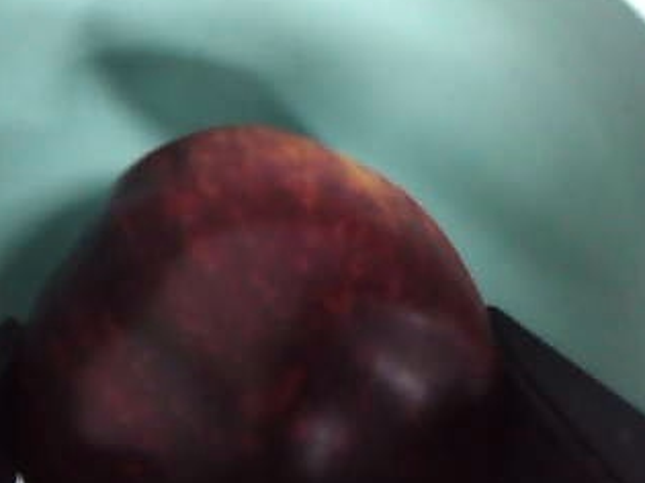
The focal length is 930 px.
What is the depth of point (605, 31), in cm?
10.6
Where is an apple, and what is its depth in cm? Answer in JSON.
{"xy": [256, 361], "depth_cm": 9.2}
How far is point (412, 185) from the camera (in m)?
0.151
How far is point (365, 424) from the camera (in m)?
0.092
